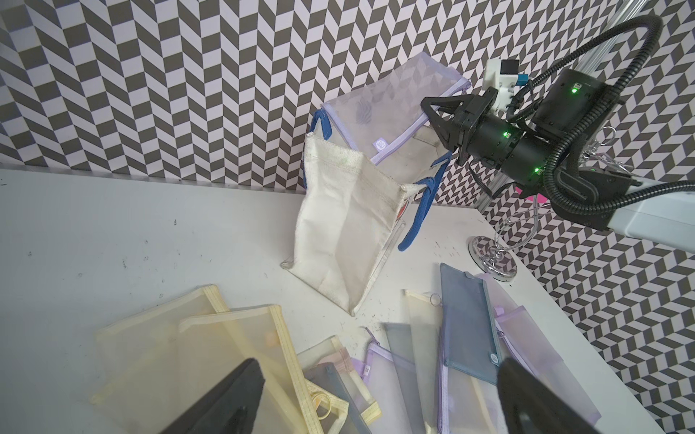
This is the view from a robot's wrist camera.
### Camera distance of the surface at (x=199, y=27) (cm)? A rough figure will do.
37 centimetres

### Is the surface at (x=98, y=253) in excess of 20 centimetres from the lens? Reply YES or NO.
YES

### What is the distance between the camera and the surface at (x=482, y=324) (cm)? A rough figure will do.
48 centimetres

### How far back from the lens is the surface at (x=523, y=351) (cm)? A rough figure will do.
47 centimetres

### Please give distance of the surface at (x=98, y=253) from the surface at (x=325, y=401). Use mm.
375 millimetres

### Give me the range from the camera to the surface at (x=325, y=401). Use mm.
293 millimetres

